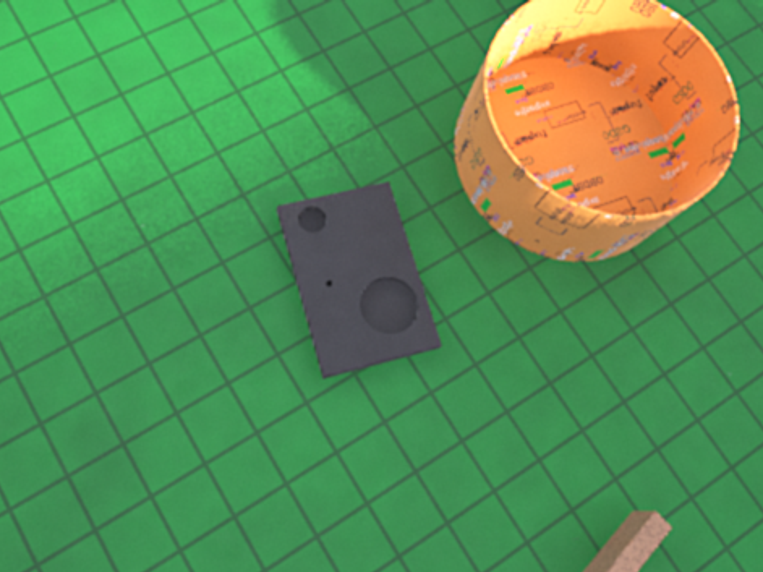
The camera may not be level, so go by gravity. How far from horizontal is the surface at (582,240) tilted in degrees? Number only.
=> 90
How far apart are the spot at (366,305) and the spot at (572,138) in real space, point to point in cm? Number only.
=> 20.0
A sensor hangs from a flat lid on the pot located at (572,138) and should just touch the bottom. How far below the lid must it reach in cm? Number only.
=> 7.5
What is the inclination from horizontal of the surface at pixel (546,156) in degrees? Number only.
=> 0
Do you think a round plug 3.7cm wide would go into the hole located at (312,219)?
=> No
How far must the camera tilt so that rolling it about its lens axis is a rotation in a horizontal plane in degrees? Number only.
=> 19
